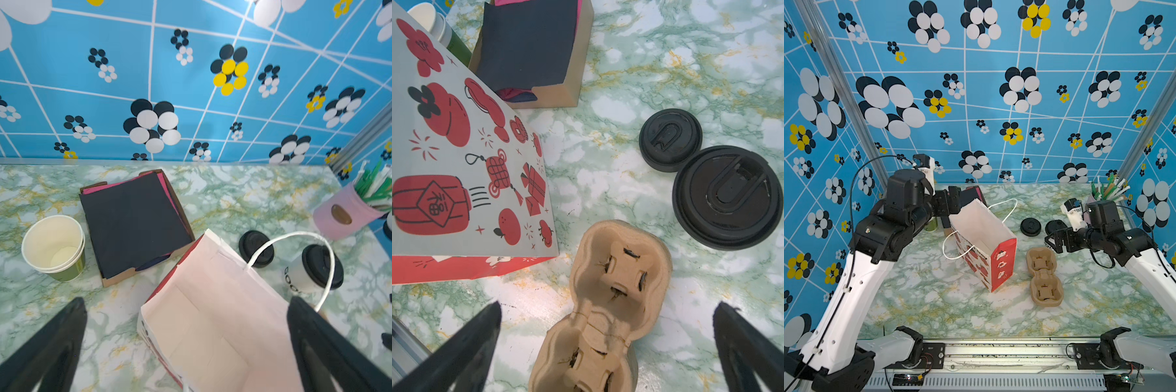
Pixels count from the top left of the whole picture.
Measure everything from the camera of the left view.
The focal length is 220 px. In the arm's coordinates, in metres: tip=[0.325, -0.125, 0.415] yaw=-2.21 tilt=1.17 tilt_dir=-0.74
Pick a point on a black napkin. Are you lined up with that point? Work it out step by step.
Black napkin: pixel (133, 223)
Going straight down, the gripper lands at: (130, 360)
Gap right in the picture ≈ -0.031 m
Gap up in the picture ≈ 0.230 m
Picture right, in the arm's axes = (cos(yaw), sin(yaw)) = (cos(-2.21), sin(-2.21)) = (-0.597, -0.803)
Picture up, in the arm's axes = (-sin(yaw), cos(yaw)) = (0.803, -0.597)
Move = gap right × picture right + gap up × picture up = -0.031 × (-0.597, -0.803) + 0.230 × (0.803, -0.597) = (0.203, -0.112) m
New position = tip + move = (0.325, -0.125) + (0.203, -0.112) = (0.528, -0.237) m
Length of the move = √(0.203² + (-0.112)²) = 0.232 m
Lined up (within 0.02 m)? 0.232 ≥ 0.02, so no
